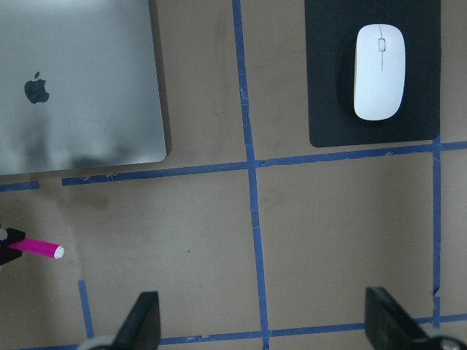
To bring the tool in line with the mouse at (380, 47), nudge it right.
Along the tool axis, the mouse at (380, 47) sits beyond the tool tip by 0.255 metres.
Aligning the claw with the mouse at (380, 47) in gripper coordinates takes 0.156 metres to the right and 0.179 metres up.
